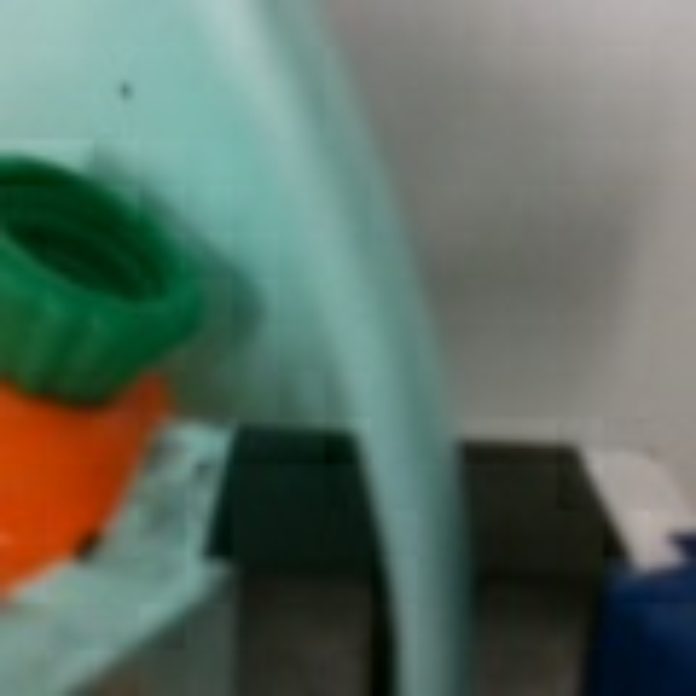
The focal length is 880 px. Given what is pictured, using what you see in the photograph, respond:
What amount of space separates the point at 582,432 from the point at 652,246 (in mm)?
41

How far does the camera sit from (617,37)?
0.161 meters

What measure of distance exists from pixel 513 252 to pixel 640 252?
0.024m

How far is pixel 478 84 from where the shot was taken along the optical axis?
0.164 meters

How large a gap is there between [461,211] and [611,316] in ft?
0.121

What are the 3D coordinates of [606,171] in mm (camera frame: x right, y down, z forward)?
(43, -39, 167)

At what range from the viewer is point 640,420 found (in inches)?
7.23

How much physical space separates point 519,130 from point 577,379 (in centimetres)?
5.2

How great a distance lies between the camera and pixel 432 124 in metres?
0.167

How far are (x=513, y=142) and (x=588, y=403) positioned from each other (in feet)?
0.183

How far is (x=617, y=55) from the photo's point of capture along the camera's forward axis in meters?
0.162

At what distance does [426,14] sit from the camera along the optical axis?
16.1 centimetres

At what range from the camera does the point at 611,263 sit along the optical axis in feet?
0.566

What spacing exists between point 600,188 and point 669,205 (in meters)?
0.014

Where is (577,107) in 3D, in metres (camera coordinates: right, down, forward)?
(0.037, -0.050, 0.164)

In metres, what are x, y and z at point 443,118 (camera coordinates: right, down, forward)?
(0.013, -0.048, 0.166)

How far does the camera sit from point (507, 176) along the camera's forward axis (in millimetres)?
169

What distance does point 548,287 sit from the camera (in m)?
0.175
